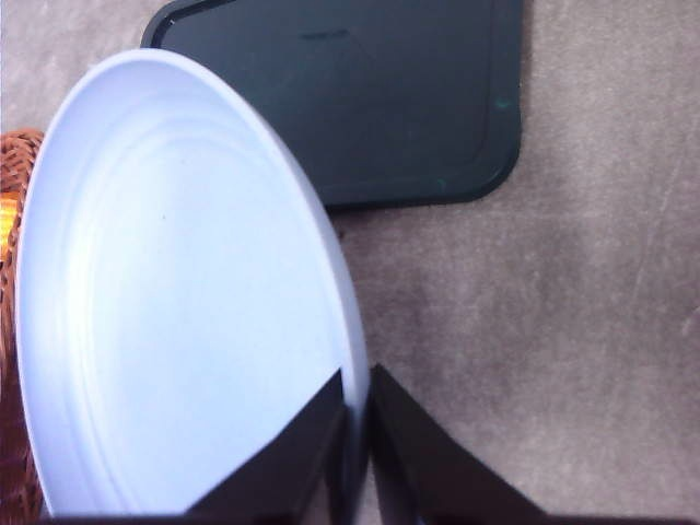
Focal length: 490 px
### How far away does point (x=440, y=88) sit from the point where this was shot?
23.0 centimeters.

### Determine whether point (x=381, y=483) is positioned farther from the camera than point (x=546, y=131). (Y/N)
N.

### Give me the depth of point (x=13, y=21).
50.3 centimeters.

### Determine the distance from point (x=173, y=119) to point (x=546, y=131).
14.5 centimeters.

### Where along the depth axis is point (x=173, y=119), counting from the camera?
16.6 centimeters.

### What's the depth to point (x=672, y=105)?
18.4 centimeters.

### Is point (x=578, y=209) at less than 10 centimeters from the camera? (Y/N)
N.

